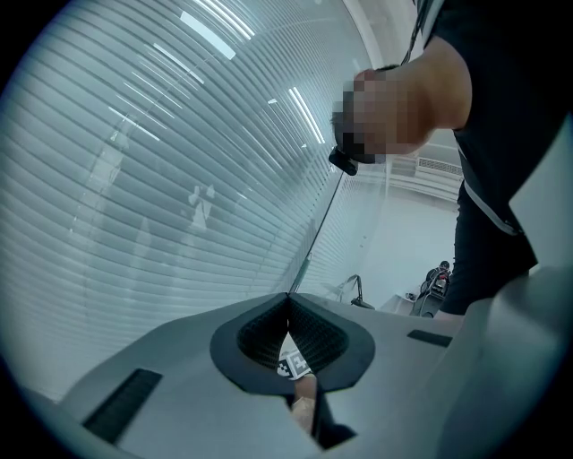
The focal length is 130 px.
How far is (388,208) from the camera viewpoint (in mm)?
2217

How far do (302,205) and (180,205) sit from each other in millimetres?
307

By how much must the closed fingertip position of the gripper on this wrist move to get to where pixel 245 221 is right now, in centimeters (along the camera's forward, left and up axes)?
(16.5, 9.2, 6.7)

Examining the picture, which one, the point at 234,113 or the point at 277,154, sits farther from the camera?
the point at 277,154

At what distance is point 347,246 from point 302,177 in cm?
70.4

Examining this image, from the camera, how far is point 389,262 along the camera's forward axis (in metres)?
1.963

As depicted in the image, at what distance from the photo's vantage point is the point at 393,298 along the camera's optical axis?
1757 mm

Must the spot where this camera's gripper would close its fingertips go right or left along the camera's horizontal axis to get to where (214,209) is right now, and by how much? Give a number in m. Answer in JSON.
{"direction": "left", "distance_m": 0.133}

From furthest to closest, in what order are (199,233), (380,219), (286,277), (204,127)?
(380,219)
(286,277)
(199,233)
(204,127)

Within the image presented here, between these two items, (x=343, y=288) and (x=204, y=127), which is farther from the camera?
(x=343, y=288)

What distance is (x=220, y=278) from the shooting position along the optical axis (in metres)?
0.265

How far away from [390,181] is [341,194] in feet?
8.241

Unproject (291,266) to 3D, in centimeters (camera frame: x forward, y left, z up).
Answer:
(45.3, -1.8, -13.2)

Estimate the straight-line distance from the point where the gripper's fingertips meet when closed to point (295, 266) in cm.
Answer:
36.9

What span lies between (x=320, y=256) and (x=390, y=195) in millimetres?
2668

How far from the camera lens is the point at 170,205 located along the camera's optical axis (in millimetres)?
165

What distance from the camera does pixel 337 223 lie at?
618 millimetres

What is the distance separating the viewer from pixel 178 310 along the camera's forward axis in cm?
20.5

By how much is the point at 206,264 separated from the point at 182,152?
198 millimetres

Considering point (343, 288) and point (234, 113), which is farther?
point (343, 288)

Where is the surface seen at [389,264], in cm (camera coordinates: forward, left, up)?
(195.1, -176.4, -63.0)

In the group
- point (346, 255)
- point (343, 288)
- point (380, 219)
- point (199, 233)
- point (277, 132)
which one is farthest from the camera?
point (380, 219)

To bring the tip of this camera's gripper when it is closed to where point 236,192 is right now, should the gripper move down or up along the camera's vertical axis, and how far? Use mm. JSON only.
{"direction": "up", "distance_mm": 121}

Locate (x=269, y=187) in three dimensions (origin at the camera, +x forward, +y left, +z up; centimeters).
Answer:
(29.5, 3.6, 9.1)

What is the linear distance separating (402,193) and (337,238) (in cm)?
266.2

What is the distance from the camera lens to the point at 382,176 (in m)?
1.479

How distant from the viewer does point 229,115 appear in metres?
0.180
